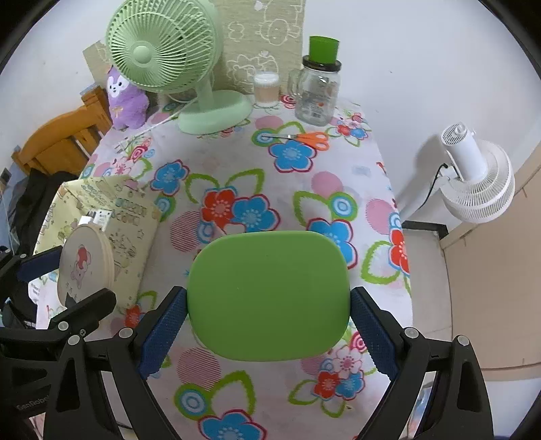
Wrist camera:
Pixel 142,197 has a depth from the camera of 24.1 centimeters.
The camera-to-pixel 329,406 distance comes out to 18.1 centimeters.
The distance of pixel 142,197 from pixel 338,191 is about 28.9 centimeters.
